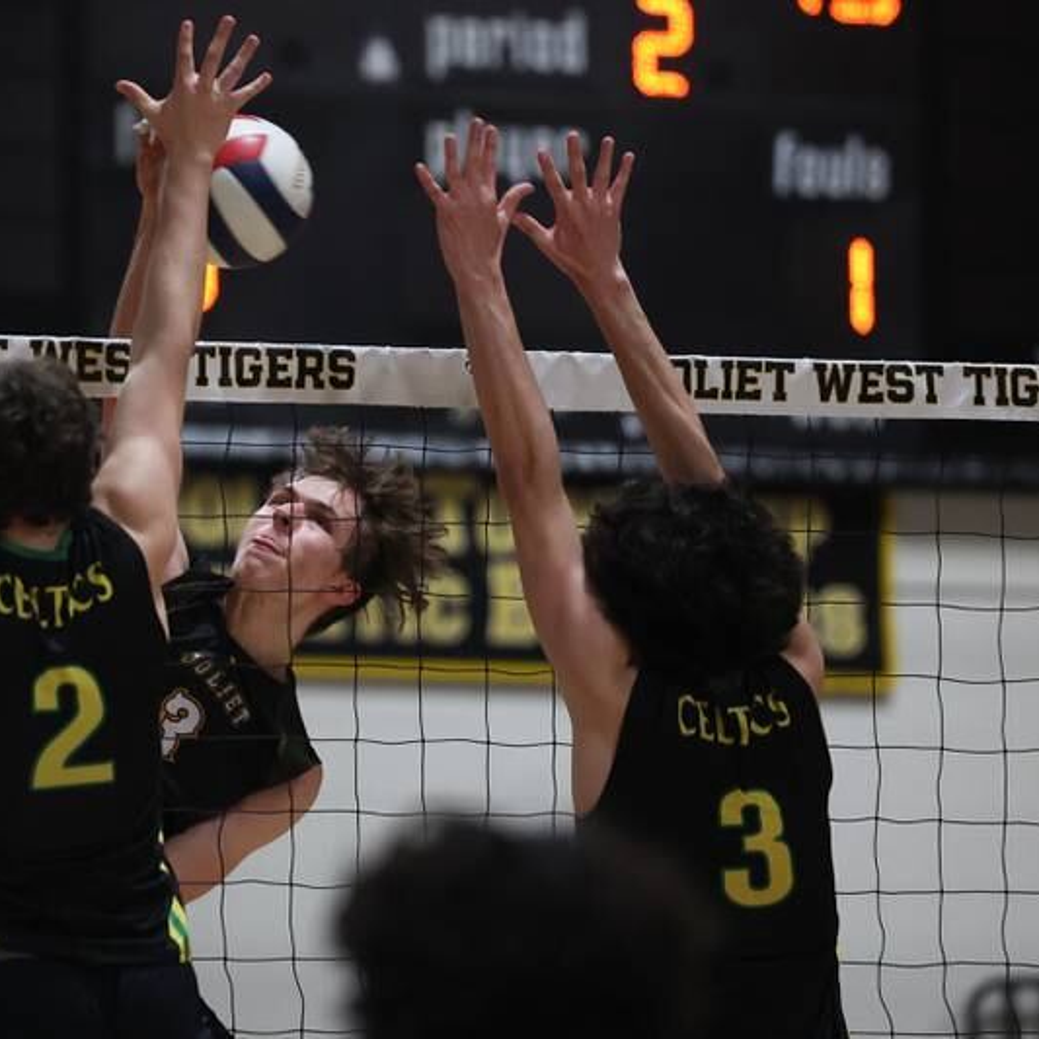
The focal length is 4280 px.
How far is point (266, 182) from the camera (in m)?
8.492
